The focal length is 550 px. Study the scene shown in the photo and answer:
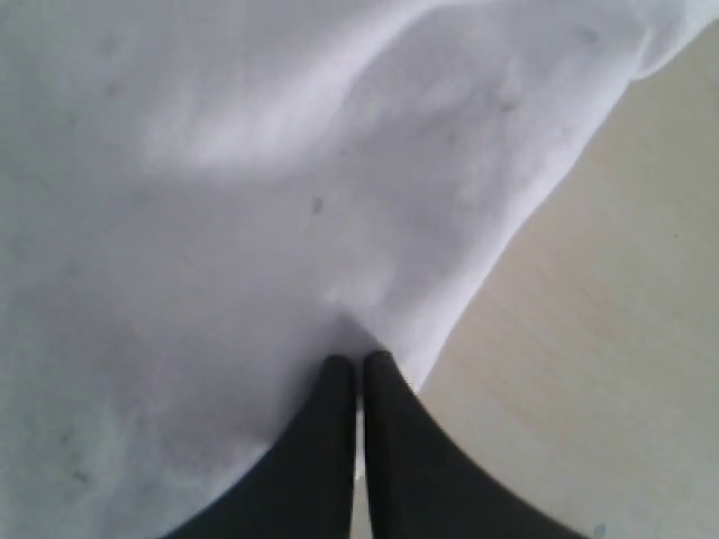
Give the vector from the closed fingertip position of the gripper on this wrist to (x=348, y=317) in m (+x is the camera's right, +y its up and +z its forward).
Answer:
(-0.004, 0.017, 0.007)

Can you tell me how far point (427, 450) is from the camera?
0.260 ft

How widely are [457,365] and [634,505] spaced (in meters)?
0.073

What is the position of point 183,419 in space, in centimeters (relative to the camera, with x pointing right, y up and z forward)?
(-3.7, -3.7, 12.0)

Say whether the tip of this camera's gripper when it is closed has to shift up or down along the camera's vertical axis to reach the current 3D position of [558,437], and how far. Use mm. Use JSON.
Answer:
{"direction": "down", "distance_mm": 25}

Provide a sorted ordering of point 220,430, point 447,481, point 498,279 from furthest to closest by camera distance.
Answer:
point 498,279
point 220,430
point 447,481

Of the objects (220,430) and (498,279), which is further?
(498,279)

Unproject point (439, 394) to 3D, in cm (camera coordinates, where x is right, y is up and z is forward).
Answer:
(2.5, -4.4, 16.6)

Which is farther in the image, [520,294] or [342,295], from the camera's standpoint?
[520,294]

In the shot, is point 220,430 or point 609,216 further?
point 609,216

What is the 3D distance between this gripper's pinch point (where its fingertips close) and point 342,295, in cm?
2.4

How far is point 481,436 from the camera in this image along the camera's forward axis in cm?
16.8

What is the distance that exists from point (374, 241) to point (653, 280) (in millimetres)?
96

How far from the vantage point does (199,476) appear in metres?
0.120

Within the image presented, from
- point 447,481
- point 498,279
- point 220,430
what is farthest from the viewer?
point 498,279

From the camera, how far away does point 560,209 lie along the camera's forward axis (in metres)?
0.165

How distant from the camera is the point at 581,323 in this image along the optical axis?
0.554 ft

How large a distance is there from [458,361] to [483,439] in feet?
0.084

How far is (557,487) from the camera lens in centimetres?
17.2

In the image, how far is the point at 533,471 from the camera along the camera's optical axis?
17.1 cm

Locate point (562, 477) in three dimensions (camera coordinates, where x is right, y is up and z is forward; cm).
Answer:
(6.3, -7.1, 17.2)

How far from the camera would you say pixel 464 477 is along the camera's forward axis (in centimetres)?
7.2

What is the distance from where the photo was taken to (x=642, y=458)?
0.571 ft

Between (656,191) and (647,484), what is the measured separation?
9.1cm

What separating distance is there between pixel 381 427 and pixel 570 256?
0.103m

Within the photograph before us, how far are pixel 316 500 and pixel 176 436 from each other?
0.063 m

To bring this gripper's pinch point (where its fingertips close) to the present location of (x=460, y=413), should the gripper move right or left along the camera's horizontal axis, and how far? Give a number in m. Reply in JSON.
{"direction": "right", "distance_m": 0.029}
